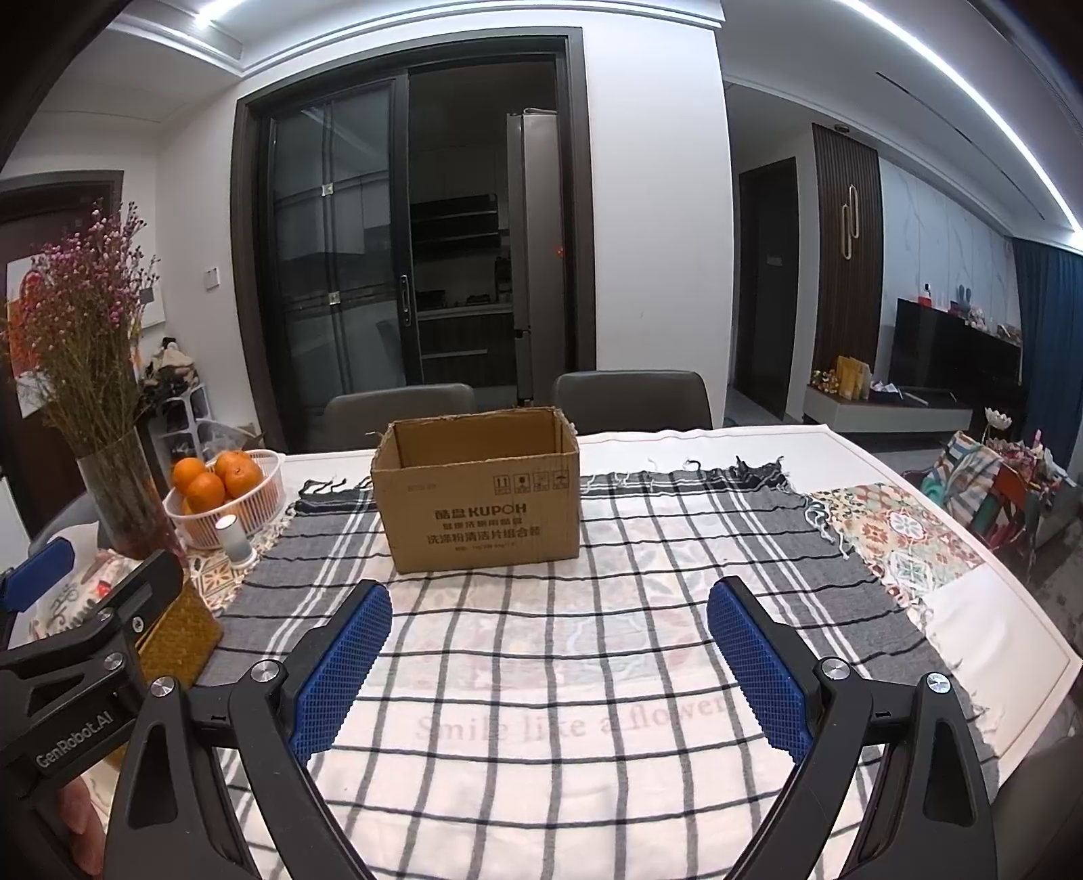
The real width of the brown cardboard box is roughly 228 mm.
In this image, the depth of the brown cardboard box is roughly 448 mm.
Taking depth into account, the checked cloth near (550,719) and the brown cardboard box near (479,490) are 247 mm apart.
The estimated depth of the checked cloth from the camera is 315 mm.
